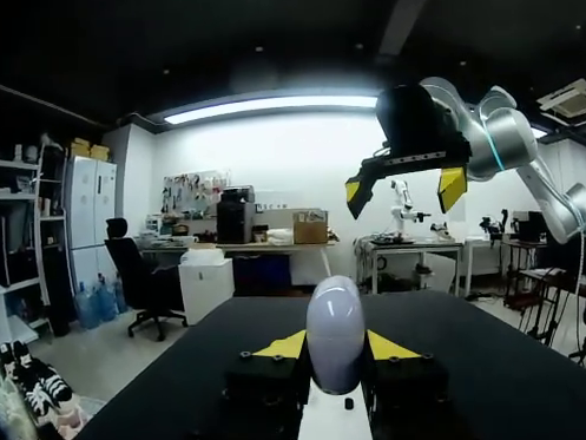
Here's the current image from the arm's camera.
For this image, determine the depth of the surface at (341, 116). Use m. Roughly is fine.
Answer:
3.20 m
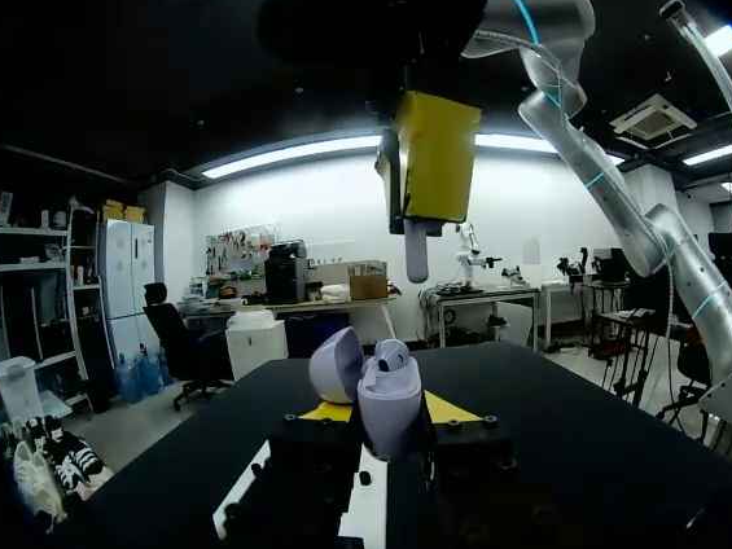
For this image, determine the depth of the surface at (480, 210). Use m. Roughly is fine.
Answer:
3.05 m
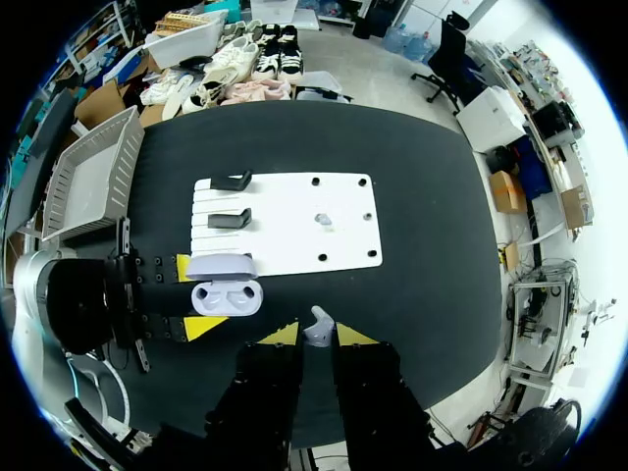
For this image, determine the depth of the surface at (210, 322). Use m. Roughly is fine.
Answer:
0.13 m
